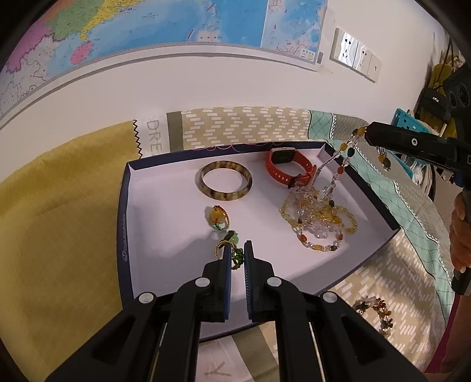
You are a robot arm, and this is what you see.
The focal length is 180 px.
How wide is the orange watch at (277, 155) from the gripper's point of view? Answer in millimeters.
approx. 65 mm
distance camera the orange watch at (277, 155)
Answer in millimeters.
approx. 238 mm
